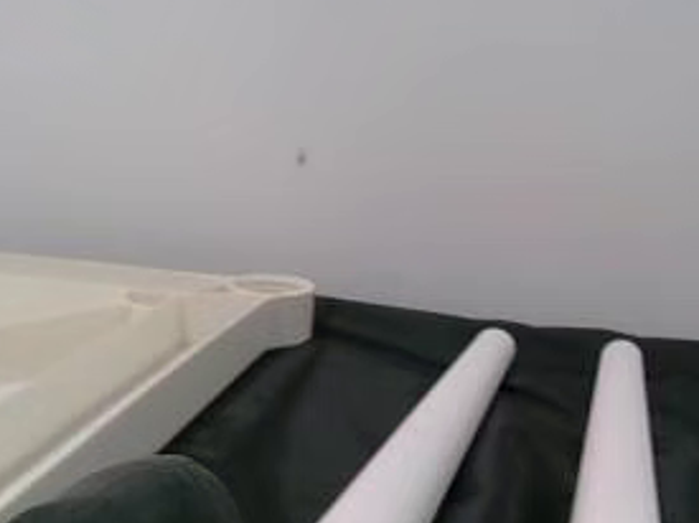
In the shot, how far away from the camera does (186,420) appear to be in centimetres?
53.5

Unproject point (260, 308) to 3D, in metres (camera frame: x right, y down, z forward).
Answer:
(-0.054, 0.030, 0.641)

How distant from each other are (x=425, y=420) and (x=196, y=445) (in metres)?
0.111

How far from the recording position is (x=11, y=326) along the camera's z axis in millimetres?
574

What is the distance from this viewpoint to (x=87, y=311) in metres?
0.615

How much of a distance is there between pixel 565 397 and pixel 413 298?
0.144m

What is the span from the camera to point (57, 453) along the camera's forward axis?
427 mm

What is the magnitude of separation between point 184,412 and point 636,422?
229 millimetres

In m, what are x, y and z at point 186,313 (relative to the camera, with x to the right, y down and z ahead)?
(-0.100, 0.033, 0.648)

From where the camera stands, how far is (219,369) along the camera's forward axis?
0.580 metres

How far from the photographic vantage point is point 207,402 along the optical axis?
0.561 meters

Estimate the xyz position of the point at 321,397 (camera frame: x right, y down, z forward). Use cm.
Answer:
(-1.5, 7.6, 57.4)

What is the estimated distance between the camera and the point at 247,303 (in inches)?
25.47

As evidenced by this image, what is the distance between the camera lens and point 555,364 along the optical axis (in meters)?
0.660

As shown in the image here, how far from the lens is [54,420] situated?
47.8cm
